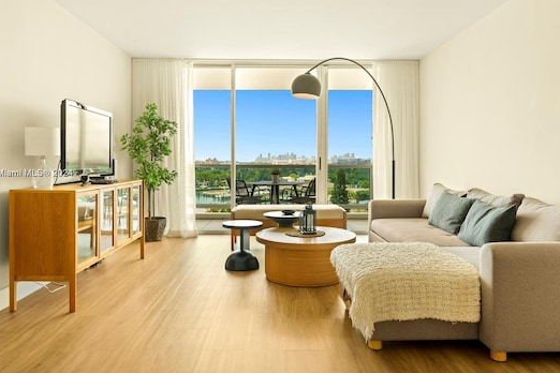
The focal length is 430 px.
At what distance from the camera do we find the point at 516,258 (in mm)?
2268

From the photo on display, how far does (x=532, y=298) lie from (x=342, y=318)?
1169 mm

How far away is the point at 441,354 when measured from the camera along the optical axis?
2412 mm

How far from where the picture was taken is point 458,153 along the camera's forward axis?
5.10m

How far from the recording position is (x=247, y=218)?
5.17 meters

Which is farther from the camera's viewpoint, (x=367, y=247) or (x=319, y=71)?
(x=319, y=71)

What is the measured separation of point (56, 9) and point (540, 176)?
4548 millimetres

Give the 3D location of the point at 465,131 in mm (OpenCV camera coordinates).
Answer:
(2125, -635, 4926)

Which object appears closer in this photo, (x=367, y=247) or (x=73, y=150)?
(x=367, y=247)

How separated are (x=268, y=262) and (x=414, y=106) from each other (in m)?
3.69

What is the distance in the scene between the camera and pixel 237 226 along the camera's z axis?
434cm

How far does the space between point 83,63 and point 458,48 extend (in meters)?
4.25

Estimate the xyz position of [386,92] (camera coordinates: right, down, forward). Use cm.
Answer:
(157, -138, 628)

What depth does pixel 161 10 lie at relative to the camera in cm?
417

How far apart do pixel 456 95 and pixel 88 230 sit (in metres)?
4.27

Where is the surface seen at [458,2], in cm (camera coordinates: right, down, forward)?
(168, -173, 400)

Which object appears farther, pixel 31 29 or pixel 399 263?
pixel 31 29

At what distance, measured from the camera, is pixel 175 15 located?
433 centimetres

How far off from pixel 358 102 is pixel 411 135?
203 centimetres

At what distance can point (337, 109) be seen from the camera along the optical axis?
7590 millimetres

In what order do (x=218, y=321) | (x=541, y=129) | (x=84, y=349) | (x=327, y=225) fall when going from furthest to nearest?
1. (x=327, y=225)
2. (x=541, y=129)
3. (x=218, y=321)
4. (x=84, y=349)

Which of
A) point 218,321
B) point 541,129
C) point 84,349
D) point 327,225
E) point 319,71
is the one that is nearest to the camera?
point 84,349

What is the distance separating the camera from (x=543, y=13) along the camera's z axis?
136 inches
